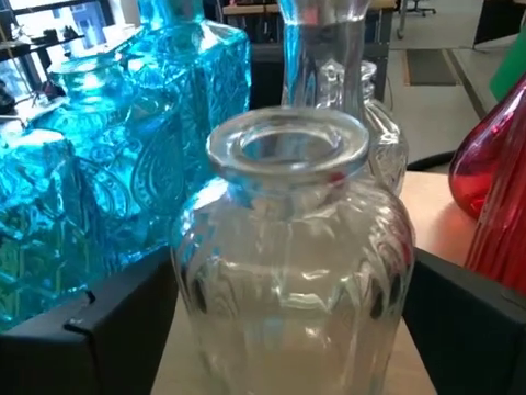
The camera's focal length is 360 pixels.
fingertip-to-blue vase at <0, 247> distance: 9 cm
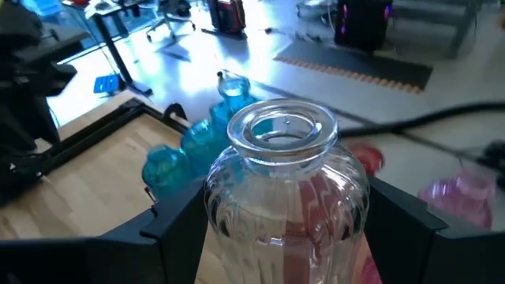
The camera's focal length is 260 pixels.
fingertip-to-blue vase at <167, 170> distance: 23 cm
